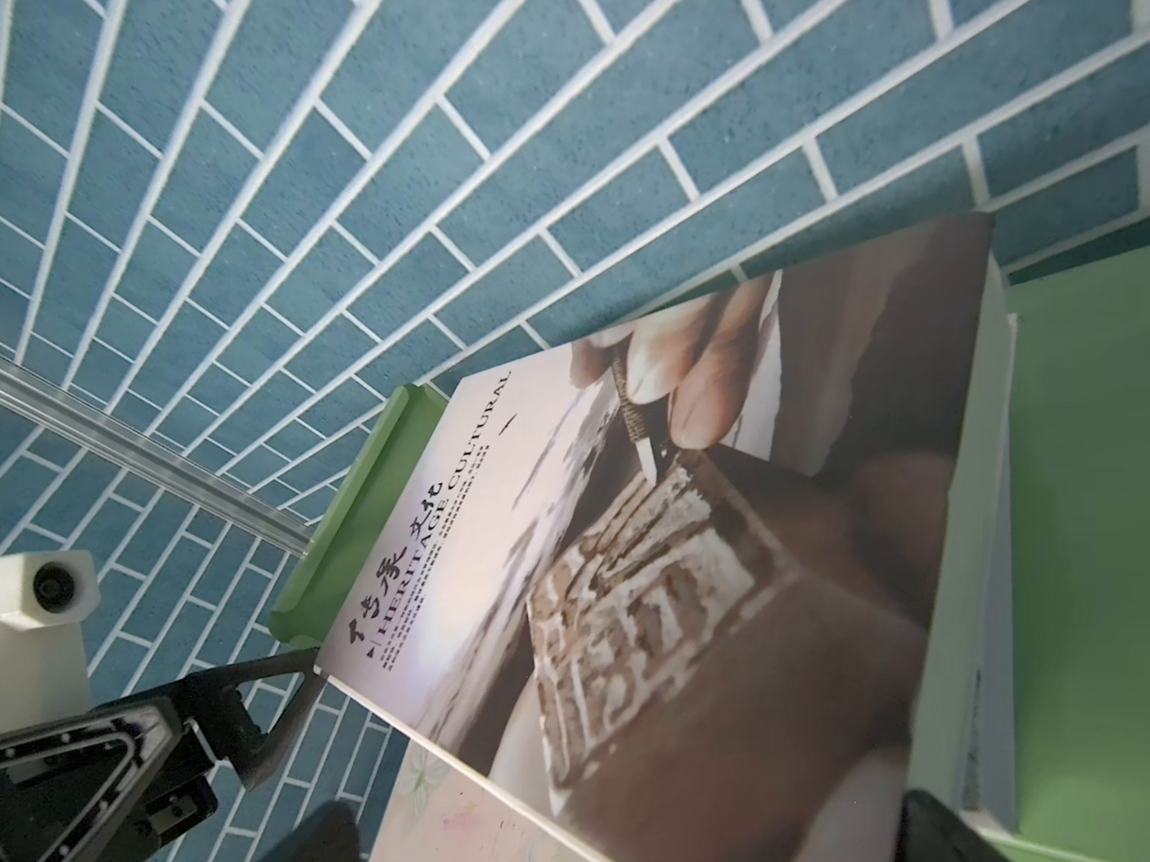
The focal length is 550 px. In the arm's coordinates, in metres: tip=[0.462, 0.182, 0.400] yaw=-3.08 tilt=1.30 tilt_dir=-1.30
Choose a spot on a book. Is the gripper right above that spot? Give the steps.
Book: pixel (664, 611)
Where the gripper would land: (677, 854)
Error right in the image ≈ 0.003 m
Error up in the image ≈ 0.049 m
Image right, in the arm's axes = (cos(yaw), sin(yaw)) = (cos(-3.08), sin(-3.08)) = (-0.998, -0.062)
Image up, in the arm's axes = (-sin(yaw), cos(yaw)) = (0.062, -0.998)
Move = error right × image right + error up × image up = 0.003 × (-0.998, -0.062) + 0.049 × (0.062, -0.998) = (0.000, -0.049) m
Goal = tip + move = (0.462, 0.182) + (0.000, -0.049) = (0.462, 0.133) m
Length of the move = √(0.000² + (-0.049)²) = 0.049 m
Lined up (within 0.02 m)? 0.049 ≥ 0.02, so no
